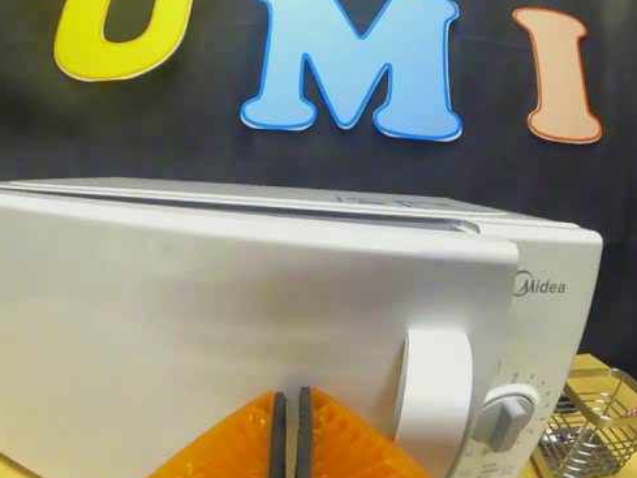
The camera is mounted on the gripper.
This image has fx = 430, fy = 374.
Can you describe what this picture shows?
A white Midea microwave with its door slightly open sits in front of a dark wall with colourful letters, with a wire basket to the right and orange gripper fingers at the bottom.

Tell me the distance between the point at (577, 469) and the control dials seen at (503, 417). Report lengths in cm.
Around 15.8 centimetres

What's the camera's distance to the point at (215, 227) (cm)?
Around 13.8 centimetres

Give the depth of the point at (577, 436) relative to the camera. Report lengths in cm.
Around 24.4 centimetres

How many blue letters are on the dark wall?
One

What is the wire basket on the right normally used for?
Holding or storing small items

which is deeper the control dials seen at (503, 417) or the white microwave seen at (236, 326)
The control dials

